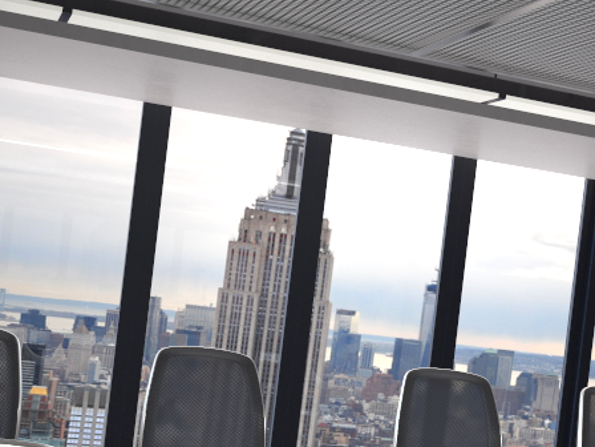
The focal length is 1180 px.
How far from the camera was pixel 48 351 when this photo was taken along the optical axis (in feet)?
26.0

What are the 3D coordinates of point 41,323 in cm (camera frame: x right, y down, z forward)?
(-167, 67, 793)

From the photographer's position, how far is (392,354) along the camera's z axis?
8.61 m

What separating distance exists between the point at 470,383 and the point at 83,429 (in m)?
3.72

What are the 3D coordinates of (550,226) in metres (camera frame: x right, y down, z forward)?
(1.96, 0.02, 9.01)

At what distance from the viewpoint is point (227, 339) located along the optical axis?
827 centimetres

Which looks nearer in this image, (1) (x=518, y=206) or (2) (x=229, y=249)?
(2) (x=229, y=249)

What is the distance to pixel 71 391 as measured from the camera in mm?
7971

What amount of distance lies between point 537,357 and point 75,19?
16.7 ft

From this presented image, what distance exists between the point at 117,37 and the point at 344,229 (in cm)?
285

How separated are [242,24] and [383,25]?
2.56 metres

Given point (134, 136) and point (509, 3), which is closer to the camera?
point (509, 3)

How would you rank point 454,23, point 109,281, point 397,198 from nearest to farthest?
point 454,23 → point 109,281 → point 397,198

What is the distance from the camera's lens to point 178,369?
458 cm

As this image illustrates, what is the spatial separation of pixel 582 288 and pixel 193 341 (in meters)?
3.08

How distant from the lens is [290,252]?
27.6ft

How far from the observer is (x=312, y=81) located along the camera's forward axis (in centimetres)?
644

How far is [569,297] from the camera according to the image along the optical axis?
904 centimetres

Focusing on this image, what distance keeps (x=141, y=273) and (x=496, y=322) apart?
2.70m

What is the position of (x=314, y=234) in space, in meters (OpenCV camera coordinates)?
(0.12, 0.08, 8.45)

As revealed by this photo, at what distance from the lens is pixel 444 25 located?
375 cm

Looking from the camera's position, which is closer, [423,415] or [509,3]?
[509,3]

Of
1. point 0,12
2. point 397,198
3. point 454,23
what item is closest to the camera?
point 454,23
